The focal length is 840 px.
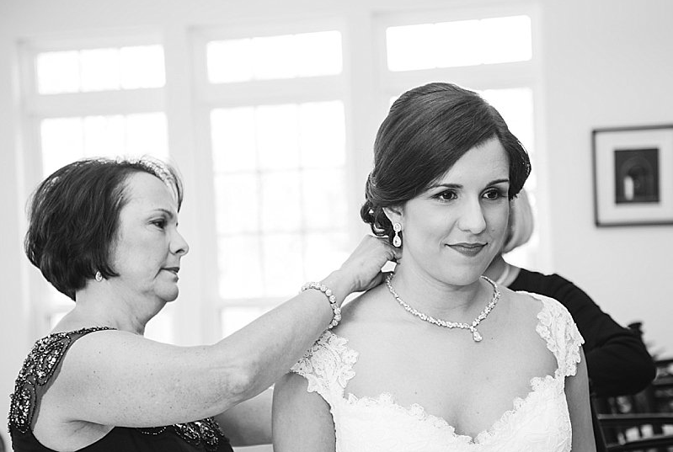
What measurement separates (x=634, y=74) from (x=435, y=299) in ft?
11.1

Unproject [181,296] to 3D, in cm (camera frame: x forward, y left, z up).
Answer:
(483, 89, -41)

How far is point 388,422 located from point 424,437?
6cm

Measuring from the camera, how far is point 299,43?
4.89m

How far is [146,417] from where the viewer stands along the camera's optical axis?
1.36m

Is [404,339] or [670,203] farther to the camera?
[670,203]

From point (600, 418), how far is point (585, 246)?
7.33 feet

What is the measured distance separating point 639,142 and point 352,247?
1.64 m

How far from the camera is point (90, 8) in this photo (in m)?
4.86

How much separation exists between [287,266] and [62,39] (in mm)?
1872

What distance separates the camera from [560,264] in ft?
14.8

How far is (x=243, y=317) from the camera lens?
16.3 ft

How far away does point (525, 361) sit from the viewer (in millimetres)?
1507

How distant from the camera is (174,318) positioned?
4894 millimetres

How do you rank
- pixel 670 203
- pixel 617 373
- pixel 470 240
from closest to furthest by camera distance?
pixel 470 240
pixel 617 373
pixel 670 203

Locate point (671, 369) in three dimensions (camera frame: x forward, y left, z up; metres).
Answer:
(4.51, -1.81, -0.77)

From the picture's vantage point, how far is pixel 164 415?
4.42ft

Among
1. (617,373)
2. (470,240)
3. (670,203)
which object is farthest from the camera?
(670,203)

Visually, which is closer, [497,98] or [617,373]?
[617,373]

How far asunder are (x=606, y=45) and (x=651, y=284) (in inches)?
50.7

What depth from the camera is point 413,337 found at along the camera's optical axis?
1.48 metres

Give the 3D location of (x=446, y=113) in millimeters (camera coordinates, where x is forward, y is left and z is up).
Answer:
(1344, -176, 180)

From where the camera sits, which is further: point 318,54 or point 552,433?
point 318,54
